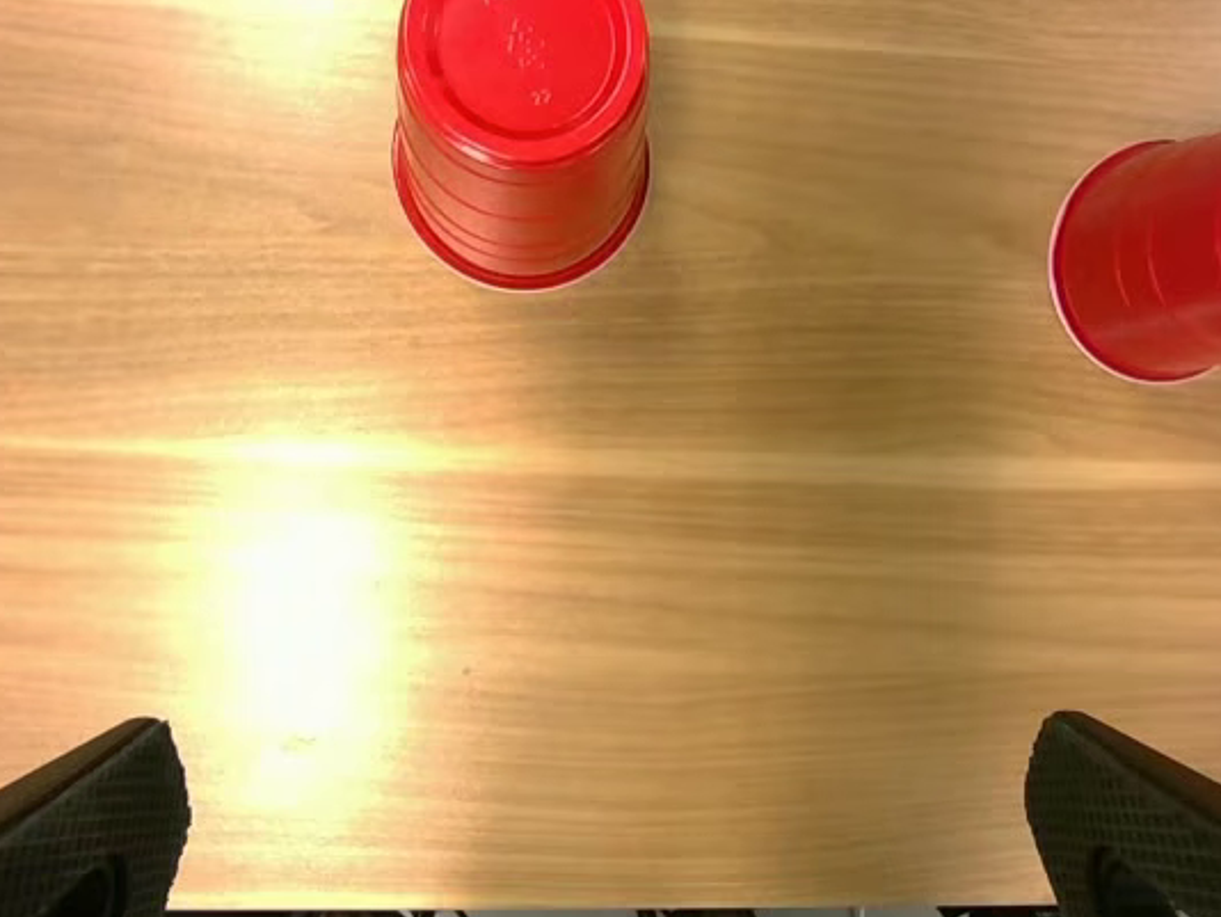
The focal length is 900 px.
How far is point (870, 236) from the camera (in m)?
0.347
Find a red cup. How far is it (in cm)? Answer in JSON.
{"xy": [522, 156], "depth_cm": 22.5}
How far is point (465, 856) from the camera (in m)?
0.351
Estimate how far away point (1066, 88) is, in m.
0.349
